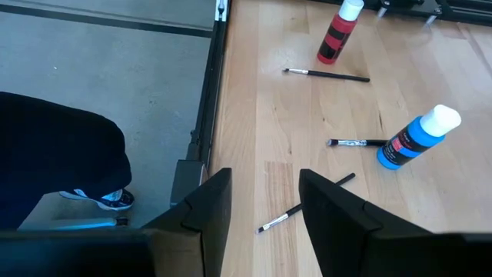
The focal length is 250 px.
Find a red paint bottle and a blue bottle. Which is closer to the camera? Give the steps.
Red paint bottle: at (344, 21), depth ≈ 34.7 cm
Blue bottle: at (423, 134), depth ≈ 26.3 cm
Compare the depths: 26.3 < 34.7
Closer to the camera: blue bottle
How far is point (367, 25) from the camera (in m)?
0.483
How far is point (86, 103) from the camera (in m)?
1.295
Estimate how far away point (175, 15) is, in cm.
173.0
